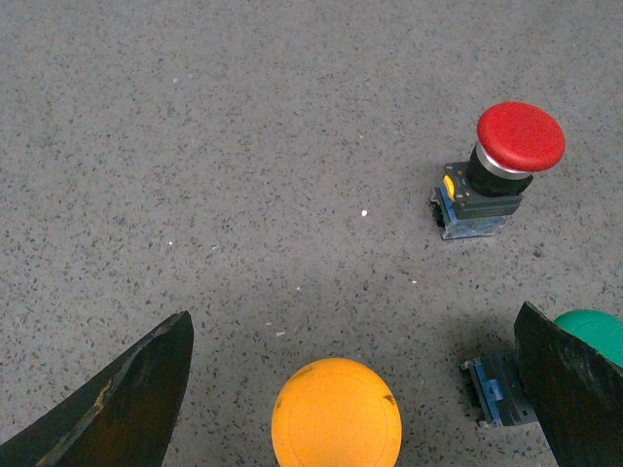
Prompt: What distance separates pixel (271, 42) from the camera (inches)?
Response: 12.2 inches

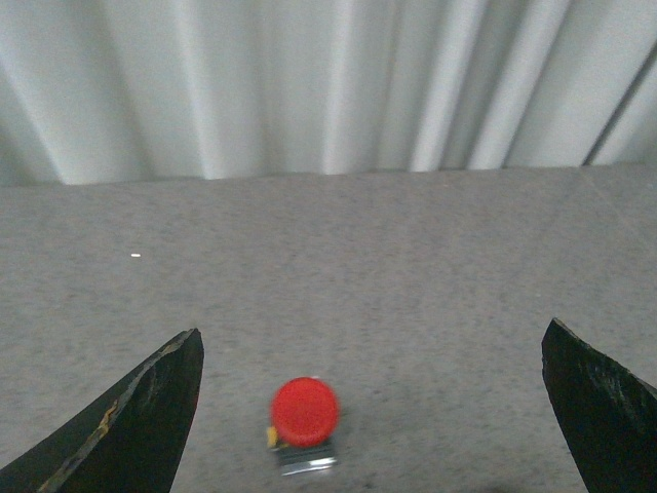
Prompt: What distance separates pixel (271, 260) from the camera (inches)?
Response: 16.2 inches

